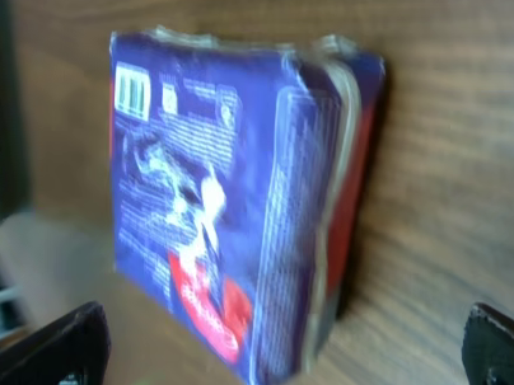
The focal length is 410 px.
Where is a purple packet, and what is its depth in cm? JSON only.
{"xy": [241, 118], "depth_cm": 13.7}
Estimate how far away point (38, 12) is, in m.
0.402
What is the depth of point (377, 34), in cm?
15.4
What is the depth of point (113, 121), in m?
0.198
